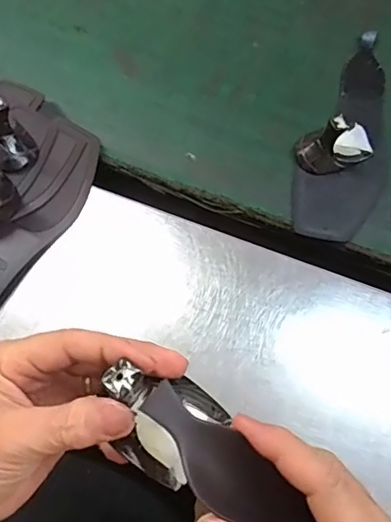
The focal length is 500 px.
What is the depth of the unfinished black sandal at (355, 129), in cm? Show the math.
Opposite edges: (359, 36), (359, 229)
Actual size ~ 19.2 cm
Apparent size = 229 - 36 = 193 px
Distance from the camera = focal length * actual size / apparent size = 500 * 19.2 / 193 = 49.7 cm
